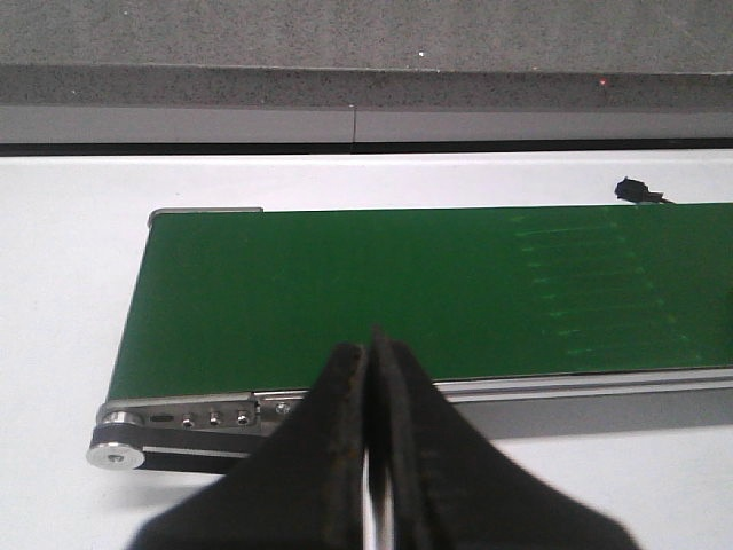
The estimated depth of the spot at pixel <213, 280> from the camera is 14 inches.
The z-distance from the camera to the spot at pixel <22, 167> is 21 inches.
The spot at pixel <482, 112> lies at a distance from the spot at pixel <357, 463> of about 21 inches.
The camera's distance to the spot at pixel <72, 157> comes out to 22 inches.
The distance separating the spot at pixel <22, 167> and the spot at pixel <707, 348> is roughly 23 inches.
